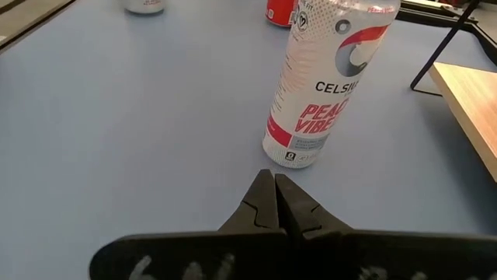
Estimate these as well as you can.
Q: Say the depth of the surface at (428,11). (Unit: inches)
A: 21 in
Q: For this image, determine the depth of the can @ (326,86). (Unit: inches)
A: 6 in
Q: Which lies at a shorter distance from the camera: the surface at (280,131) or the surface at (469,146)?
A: the surface at (280,131)
